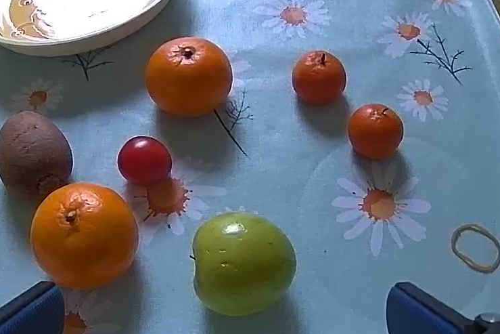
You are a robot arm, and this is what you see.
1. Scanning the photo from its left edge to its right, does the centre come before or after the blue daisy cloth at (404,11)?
before
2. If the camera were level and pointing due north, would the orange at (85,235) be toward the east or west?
west
